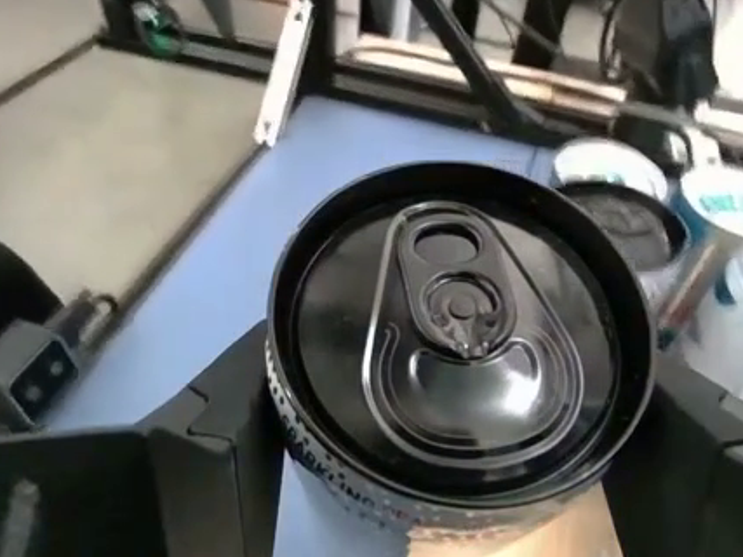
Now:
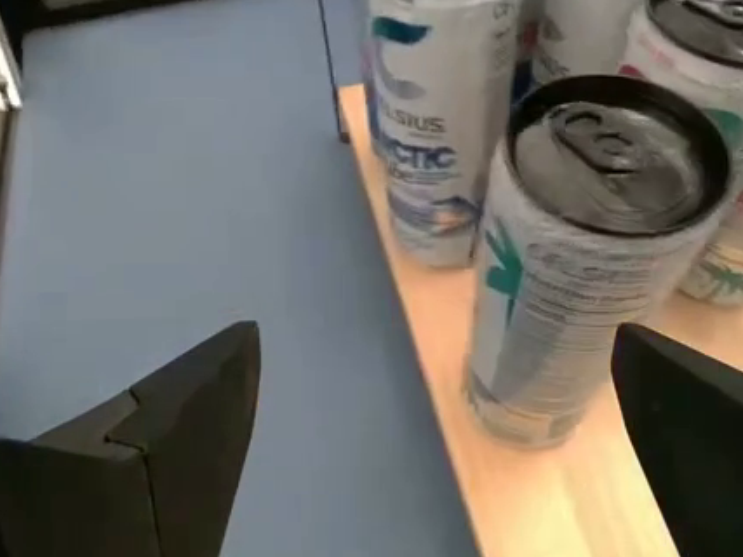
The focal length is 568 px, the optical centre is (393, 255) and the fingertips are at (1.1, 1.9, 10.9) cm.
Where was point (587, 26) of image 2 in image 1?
[724, 352]
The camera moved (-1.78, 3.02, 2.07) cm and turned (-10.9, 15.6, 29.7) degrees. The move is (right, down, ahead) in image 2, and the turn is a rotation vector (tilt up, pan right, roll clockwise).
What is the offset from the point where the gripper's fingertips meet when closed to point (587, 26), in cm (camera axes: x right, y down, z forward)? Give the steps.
In image 1: (724, 352)
Lens distortion: small
Without the rotation = (724, 352) rotated by (10.9, -15.6, -29.7) degrees = (527, 121)
Shift in y = 121 - 26 = 95 px
Pixels from centre = 121 - 255 = -134 px
Depth = (focal length · move down - pixels from centre · move ahead) / shift = (568 · 3.02 - (-134) · 2.07) / 95 = (1715.36 - (-277.38)) / 95 = 1992.74 / 95 = 21.0 cm
Right of the camera = (x - centre x) · depth / focal length = (587 - 393) · 21.0 / 568 = 7.2 cm
Down from the camera = (y - centre y) · depth / focal length = (26 - 255) · 21.0 / 568 = -8.5 cm
From the fingertips = (right, down, depth) - fingertips = (7.2, -8.5, 21.0) - (1.1, 1.9, 10.9) = (6.1, -10.4, 10.1) cm
Between the fingers? no
